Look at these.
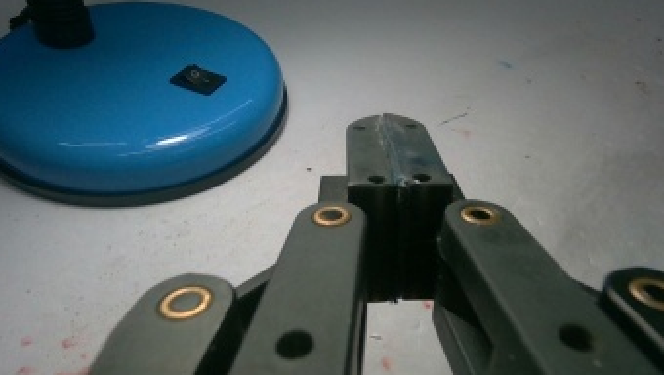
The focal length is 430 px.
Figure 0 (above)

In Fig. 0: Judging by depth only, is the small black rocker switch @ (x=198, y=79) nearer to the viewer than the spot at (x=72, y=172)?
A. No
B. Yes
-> A
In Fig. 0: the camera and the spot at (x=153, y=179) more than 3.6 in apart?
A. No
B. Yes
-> B
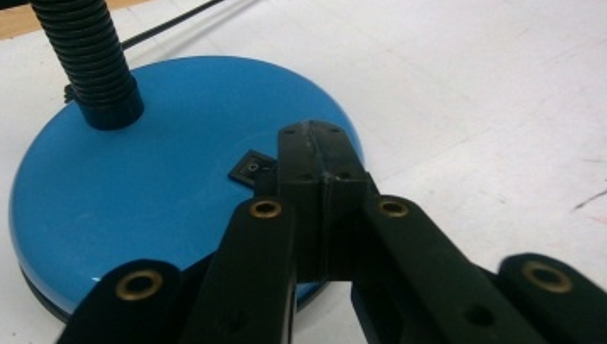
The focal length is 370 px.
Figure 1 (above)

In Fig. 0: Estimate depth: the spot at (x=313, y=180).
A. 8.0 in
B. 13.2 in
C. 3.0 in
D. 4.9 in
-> A
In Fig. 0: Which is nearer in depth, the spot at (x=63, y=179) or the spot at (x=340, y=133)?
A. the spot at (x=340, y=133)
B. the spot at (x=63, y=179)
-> B
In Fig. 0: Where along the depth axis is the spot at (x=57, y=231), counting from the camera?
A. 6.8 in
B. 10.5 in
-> A
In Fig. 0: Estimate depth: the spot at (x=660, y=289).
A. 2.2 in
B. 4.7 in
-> A
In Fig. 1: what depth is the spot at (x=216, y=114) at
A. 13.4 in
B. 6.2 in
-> B
